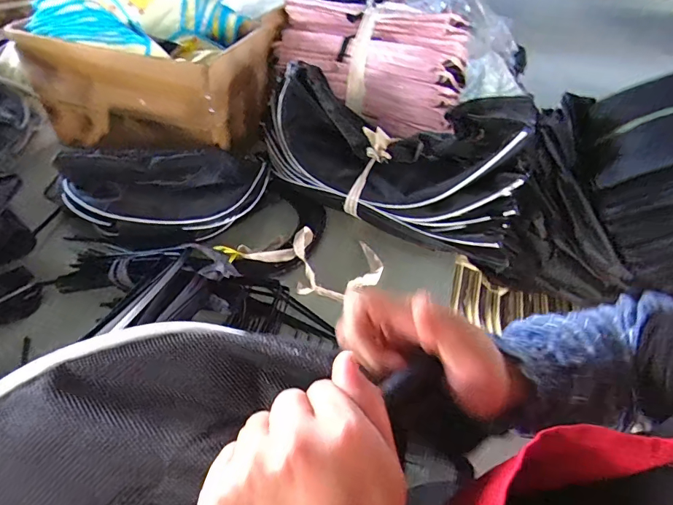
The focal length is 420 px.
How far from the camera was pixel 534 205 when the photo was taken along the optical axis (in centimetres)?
103.4

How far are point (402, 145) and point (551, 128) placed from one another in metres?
0.445

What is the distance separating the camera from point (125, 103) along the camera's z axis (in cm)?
103.9

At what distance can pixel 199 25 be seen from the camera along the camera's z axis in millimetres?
1145

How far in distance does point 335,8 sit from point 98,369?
1.283 m

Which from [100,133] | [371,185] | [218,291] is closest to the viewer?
[218,291]

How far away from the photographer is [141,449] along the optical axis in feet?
0.804

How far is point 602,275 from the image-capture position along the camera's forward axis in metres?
1.094

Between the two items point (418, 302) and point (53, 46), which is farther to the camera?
point (53, 46)

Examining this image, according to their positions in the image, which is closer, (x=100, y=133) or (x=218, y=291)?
(x=218, y=291)

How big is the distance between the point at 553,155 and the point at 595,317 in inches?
33.98

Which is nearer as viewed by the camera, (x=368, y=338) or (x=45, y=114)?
(x=368, y=338)

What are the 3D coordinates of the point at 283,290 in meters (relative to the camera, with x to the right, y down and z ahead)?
(-0.111, 0.080, 0.874)

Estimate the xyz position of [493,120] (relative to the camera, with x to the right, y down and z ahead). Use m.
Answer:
(0.322, -0.269, 0.856)

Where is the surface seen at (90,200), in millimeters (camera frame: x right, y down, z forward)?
(-495, -105, 850)

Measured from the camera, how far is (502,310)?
134.1 cm

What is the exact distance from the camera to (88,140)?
3.910 feet

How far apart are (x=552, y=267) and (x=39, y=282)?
119.4 cm

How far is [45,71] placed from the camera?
1.055m

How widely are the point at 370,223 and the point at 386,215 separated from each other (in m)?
0.057

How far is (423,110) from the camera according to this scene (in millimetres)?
1147

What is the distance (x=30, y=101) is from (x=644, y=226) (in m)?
1.639

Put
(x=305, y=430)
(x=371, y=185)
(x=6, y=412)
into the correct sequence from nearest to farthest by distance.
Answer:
1. (x=305, y=430)
2. (x=6, y=412)
3. (x=371, y=185)
